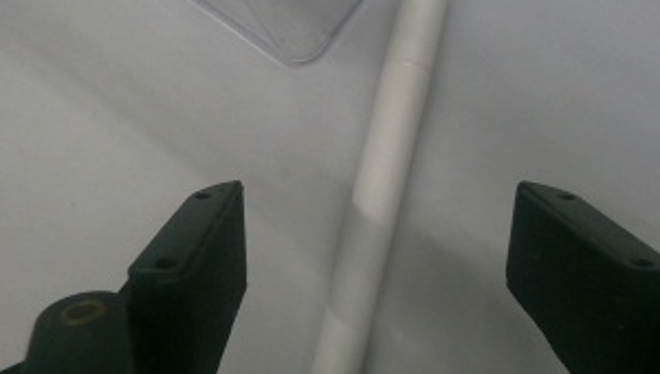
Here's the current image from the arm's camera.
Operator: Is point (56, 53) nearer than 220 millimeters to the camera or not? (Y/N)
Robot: Y.
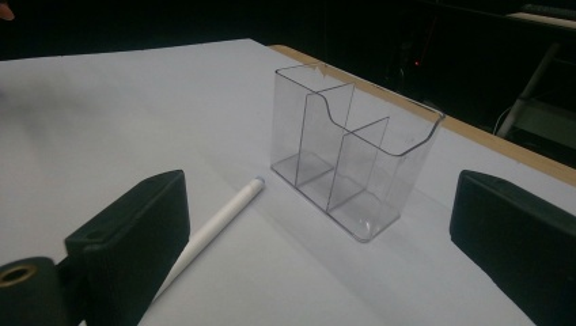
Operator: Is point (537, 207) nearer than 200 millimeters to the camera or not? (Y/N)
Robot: Y.
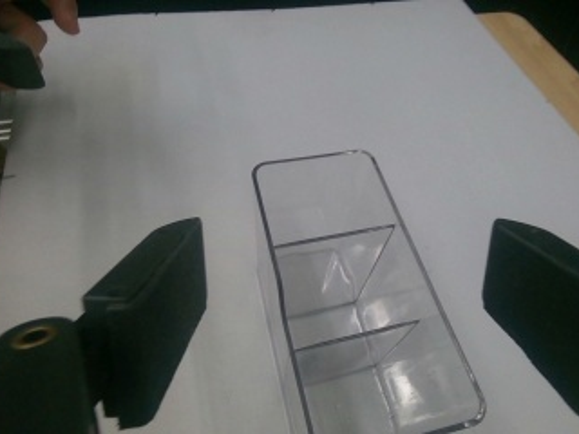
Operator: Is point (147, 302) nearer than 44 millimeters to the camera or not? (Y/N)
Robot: N.
